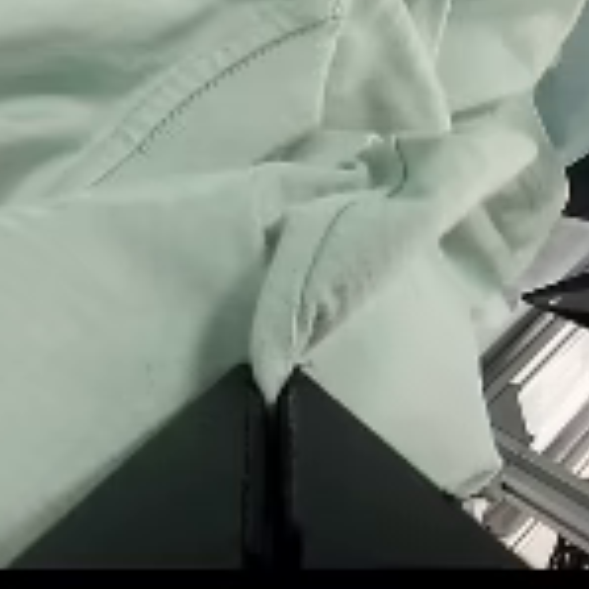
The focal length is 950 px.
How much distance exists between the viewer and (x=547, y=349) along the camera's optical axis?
493mm

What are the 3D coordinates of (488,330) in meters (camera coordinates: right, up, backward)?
(0.090, -0.016, -0.444)

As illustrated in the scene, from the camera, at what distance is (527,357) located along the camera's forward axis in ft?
1.575

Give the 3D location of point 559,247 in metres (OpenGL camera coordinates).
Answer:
(0.129, 0.023, -0.466)

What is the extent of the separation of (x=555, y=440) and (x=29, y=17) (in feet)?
1.391

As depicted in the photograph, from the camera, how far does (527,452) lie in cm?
46.1

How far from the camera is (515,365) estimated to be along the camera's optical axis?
0.474 m

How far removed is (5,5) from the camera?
202mm

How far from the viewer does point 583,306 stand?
0.355m

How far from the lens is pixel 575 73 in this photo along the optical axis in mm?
417

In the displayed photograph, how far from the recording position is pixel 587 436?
0.577 meters

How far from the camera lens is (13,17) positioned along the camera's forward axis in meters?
0.203

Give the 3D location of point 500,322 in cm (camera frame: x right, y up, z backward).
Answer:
(9.7, -1.3, -45.0)
